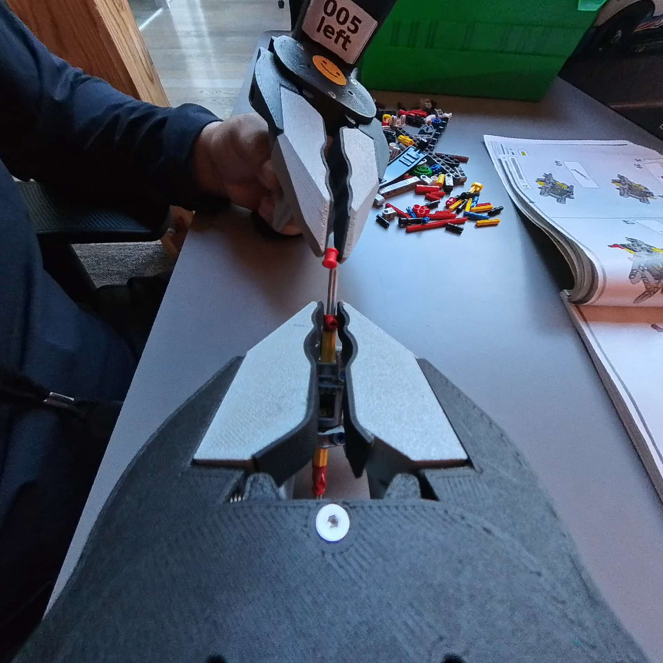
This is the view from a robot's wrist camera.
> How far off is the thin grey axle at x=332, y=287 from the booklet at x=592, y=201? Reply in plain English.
322 mm
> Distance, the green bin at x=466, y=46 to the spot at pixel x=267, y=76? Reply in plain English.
That's roughly 384 mm.
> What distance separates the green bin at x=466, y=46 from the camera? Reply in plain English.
368 mm.
